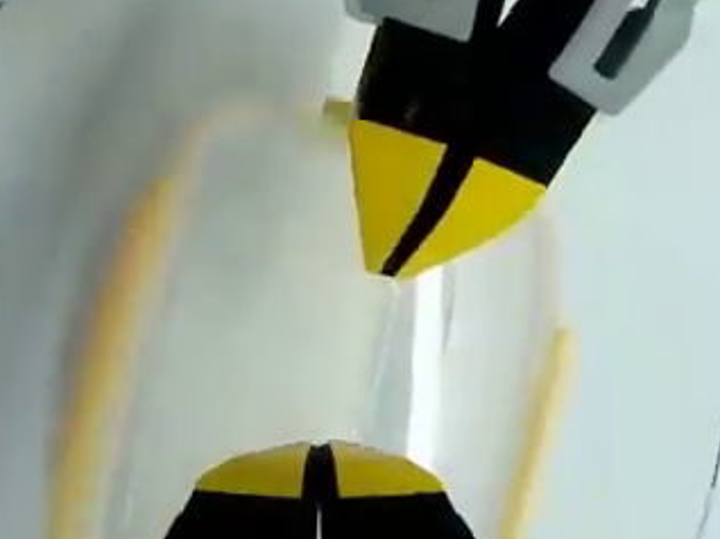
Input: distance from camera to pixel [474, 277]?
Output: 23.8 cm
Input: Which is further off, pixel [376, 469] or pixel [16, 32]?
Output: pixel [16, 32]
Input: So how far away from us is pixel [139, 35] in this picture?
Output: 20.8 cm
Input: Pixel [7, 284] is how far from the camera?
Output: 17.2 cm
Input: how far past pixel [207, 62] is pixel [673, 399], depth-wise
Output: 5.6 cm
